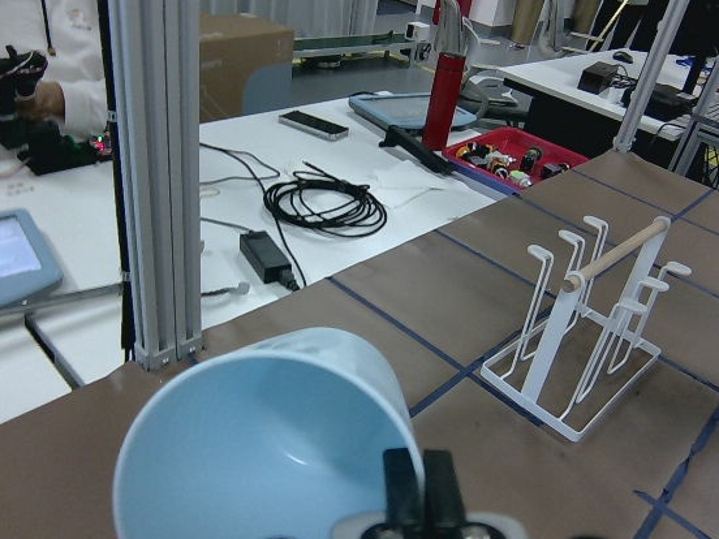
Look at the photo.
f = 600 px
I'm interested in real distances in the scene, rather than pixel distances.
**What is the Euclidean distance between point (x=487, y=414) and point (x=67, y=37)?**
around 127.0 centimeters

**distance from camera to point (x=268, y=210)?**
around 110.2 centimeters

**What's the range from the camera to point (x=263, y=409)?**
around 21.8 centimeters

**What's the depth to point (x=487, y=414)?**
around 65.4 centimeters

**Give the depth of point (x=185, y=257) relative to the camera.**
around 59.6 centimeters

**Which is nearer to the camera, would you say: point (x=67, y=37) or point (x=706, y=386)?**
point (x=706, y=386)

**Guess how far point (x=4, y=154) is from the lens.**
around 114.3 centimeters

